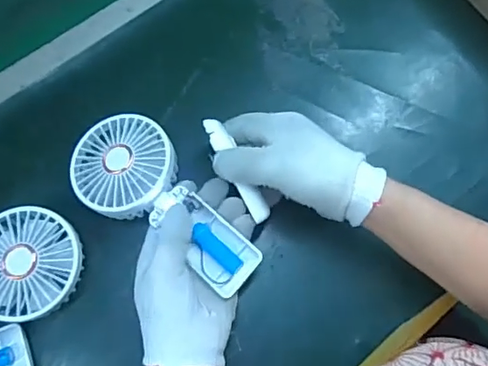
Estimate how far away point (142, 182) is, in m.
0.412
